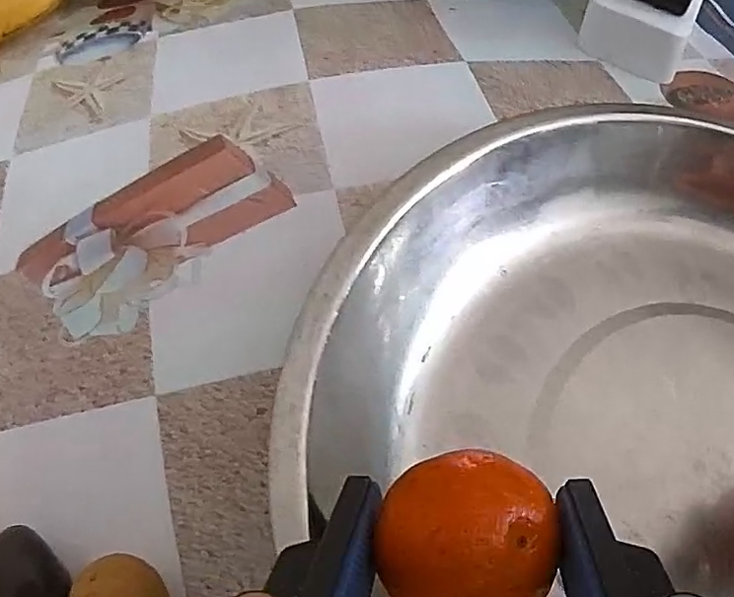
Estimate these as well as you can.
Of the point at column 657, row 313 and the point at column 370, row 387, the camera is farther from the point at column 657, row 313.
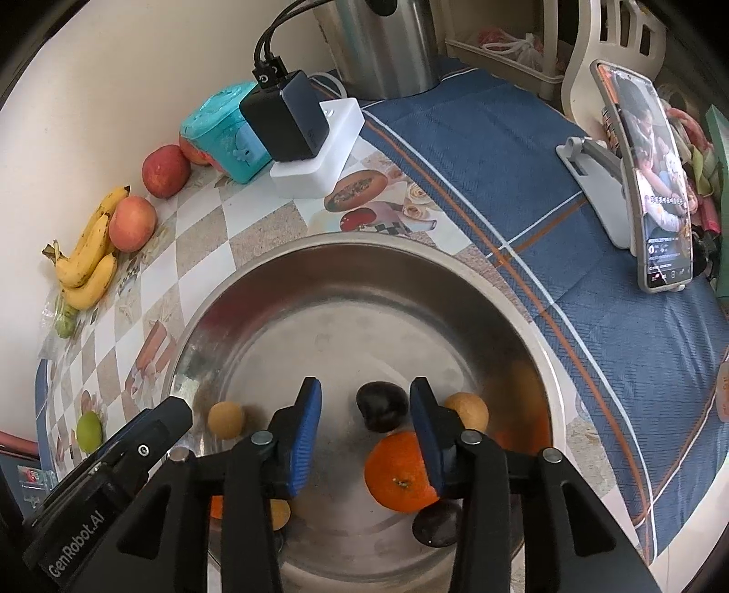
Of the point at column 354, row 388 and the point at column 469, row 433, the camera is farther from the point at column 354, row 388.
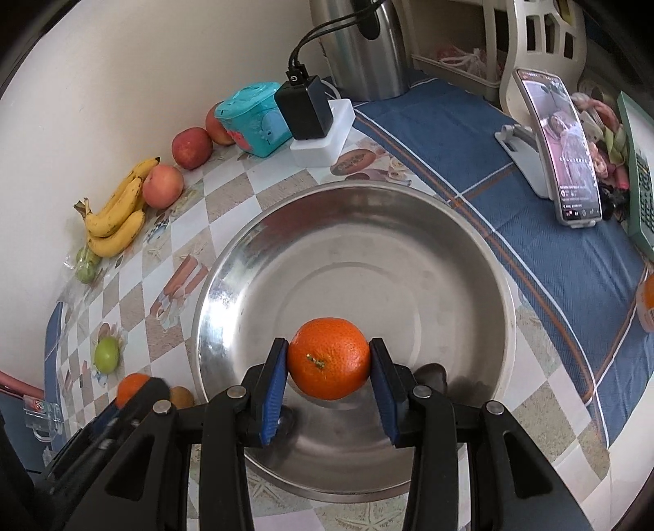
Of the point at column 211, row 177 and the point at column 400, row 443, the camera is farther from the point at column 211, row 177.
